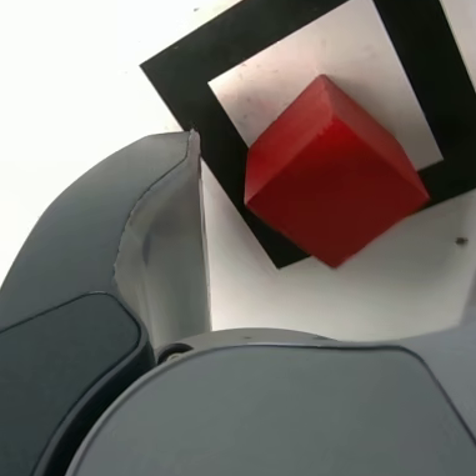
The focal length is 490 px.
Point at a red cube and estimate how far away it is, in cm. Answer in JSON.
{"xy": [331, 180], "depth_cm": 14.7}
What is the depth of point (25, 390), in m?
0.063
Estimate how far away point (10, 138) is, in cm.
19.9
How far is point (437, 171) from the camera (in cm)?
18.4
